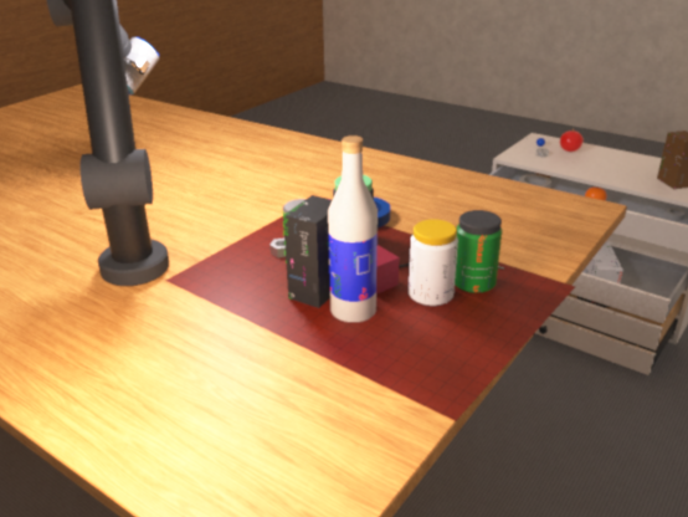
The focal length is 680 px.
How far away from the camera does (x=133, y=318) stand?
3.709 ft

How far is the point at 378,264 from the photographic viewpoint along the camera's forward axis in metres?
1.169

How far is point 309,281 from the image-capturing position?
3.720 feet

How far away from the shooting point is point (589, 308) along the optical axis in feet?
7.090

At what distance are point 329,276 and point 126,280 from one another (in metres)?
0.375

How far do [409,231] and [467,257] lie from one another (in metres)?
0.253

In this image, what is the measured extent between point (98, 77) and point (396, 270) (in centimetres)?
60.1

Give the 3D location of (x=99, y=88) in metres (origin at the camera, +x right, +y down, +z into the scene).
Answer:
(-0.407, -0.283, 1.110)

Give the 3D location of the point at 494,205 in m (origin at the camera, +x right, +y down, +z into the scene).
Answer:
(0.326, -0.114, 1.489)

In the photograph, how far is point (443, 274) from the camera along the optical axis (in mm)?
1121

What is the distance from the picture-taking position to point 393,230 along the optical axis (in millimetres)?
1395

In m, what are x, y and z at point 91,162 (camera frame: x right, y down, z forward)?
(-0.432, -0.165, 1.135)

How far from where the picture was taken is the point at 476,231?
112.8 centimetres

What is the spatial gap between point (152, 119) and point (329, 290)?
1149 millimetres

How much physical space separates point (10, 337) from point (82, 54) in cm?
48.4

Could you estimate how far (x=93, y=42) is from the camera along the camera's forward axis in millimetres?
1094

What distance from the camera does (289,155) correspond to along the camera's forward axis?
5.793 feet

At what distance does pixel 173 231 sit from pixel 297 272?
39.4 centimetres
